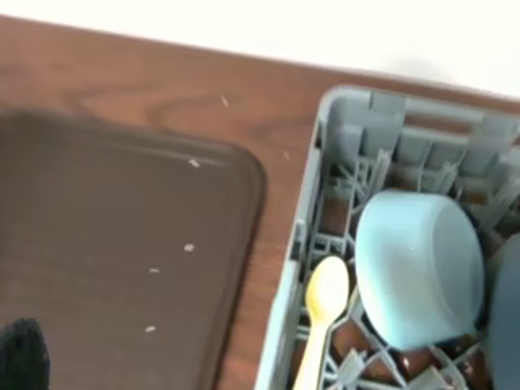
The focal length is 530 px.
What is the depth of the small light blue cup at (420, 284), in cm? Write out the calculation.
Real span ~ 10.5 cm
Edges: (420, 194), (420, 346)
Apparent span = 346 - 194 = 152 px
Distance = focal length * real span / apparent span = 530 * 10.5 / 152 = 36.6 cm
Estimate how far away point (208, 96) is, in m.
0.563
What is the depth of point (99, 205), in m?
0.488
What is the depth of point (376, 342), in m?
0.414
